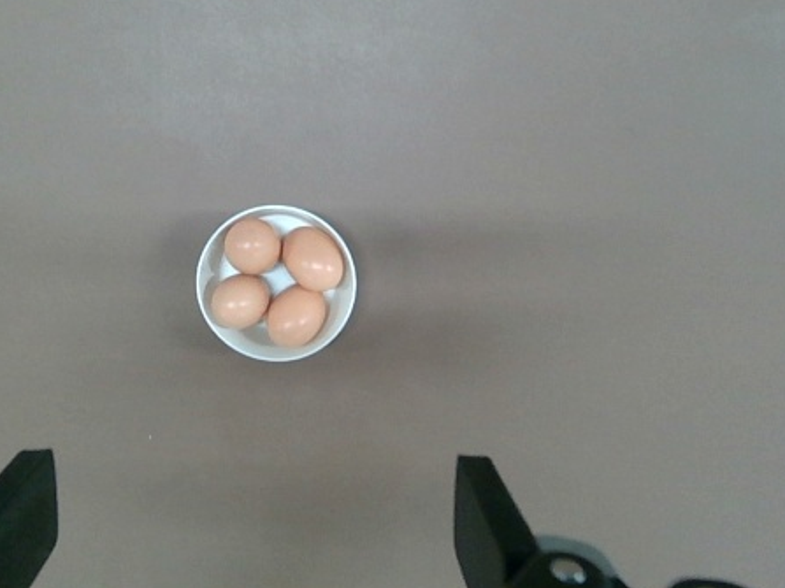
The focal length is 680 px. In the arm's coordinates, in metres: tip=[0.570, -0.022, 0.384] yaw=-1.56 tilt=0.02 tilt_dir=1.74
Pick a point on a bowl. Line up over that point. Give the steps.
Bowl: pixel (253, 343)
Spot straight below the gripper: (296, 247)
Offset right in the picture ≈ -0.033 m
Offset up in the picture ≈ -0.075 m
Picture right, in the arm's axes = (cos(yaw), sin(yaw)) = (cos(-1.56), sin(-1.56)) = (0.011, -1.000)
Picture up, in the arm's axes = (-sin(yaw), cos(yaw)) = (1.000, 0.011)
Move = offset right · picture right + offset up · picture up = -0.033 · (0.011, -1.000) + (-0.075) · (1.000, 0.011) = (-0.075, 0.032) m
Target = tip + move = (0.570, -0.022) + (-0.075, 0.032) = (0.495, 0.010) m
Distance to move = √((-0.075)² + 0.032²) = 0.082 m
Lined up to begin with (within 0.02 m)? 0.082 ≥ 0.02, so no
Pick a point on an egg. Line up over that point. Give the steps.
Egg: pixel (311, 255)
Spot straight below the gripper: (296, 247)
Offset right in the picture ≈ 0.012 m
Offset up in the picture ≈ -0.005 m
Picture right, in the arm's axes = (cos(yaw), sin(yaw)) = (cos(-1.56), sin(-1.56)) = (0.011, -1.000)
Picture up, in the arm's axes = (-sin(yaw), cos(yaw)) = (1.000, 0.011)
Move = offset right · picture right + offset up · picture up = 0.012 · (0.011, -1.000) + (-0.005) · (1.000, 0.011) = (-0.005, -0.012) m
Target = tip + move = (0.570, -0.022) + (-0.005, -0.012) = (0.565, -0.034) m
Distance to move = √((-0.005)² + (-0.012)²) = 0.013 m
Lined up to begin with (within 0.02 m)? 0.013 < 0.02, so yes
